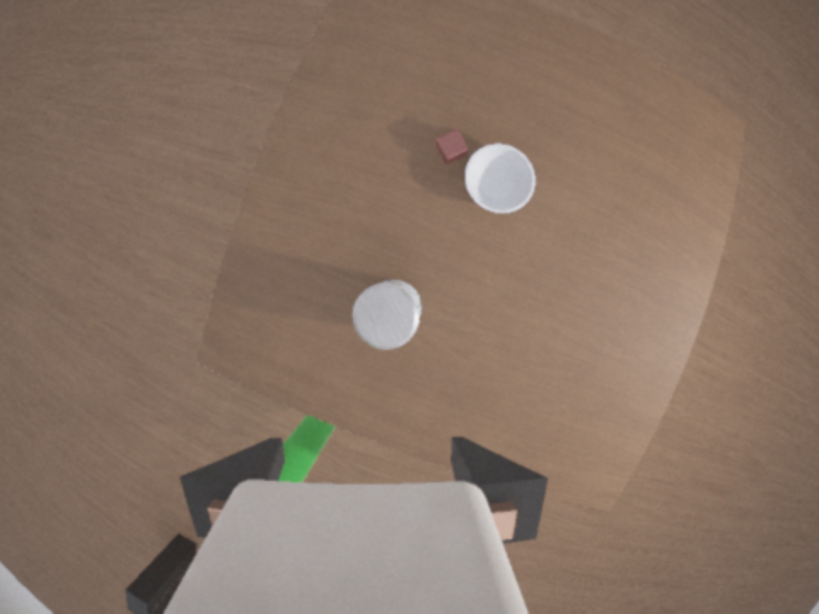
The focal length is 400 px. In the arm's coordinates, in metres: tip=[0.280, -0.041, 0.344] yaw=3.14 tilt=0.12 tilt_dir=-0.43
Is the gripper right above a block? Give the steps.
Block: pixel (451, 147)
Where the gripper would land: (408, 334)
Offset right in the image ≈ 0.055 m
Offset up in the image ≈ 0.230 m
Image right, in the arm's axes = (cos(yaw), sin(yaw)) = (cos(3.14), sin(3.14)) = (-1.000, 0.002)
Image up, in the arm's axes = (-sin(yaw), cos(yaw)) = (-0.002, -1.000)
Move = offset right × image right + offset up × image up = 0.055 × (-1.000, 0.002) + 0.230 × (-0.002, -1.000) = (-0.055, -0.230) m
Target = tip + move = (0.280, -0.041) + (-0.055, -0.230) = (0.225, -0.271) m
Length of the move = √((-0.055)² + (-0.230)²) = 0.236 m
Lined up (within 0.02 m)? 0.236 ≥ 0.02, so no
